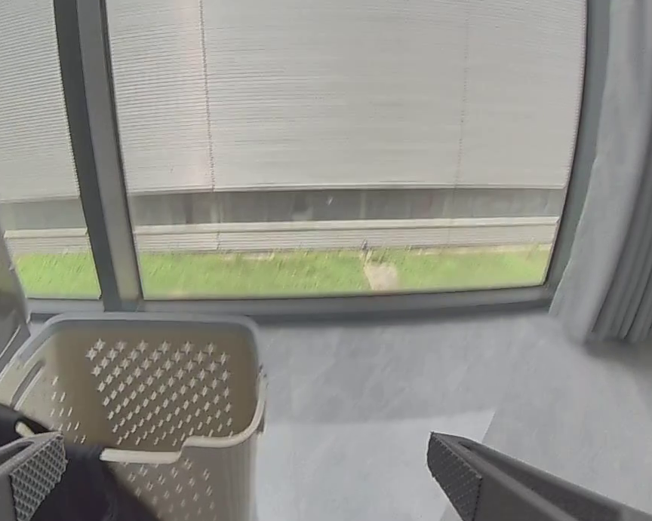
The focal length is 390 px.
camera depth of the surface at (x=240, y=249): 1172 mm
measured depth of the surface at (x=273, y=304): 1227 mm
sensor-to-surface at (x=27, y=292) distance: 1093 mm
camera range to the surface at (x=311, y=481): 723 mm
lens-to-surface at (x=560, y=153) distance: 1212 mm
camera-to-surface at (x=299, y=187) distance: 1118 mm
direct distance the surface at (x=120, y=469)–the surface at (x=299, y=187): 878 mm
the surface at (x=120, y=469) z distance from camera: 396 mm
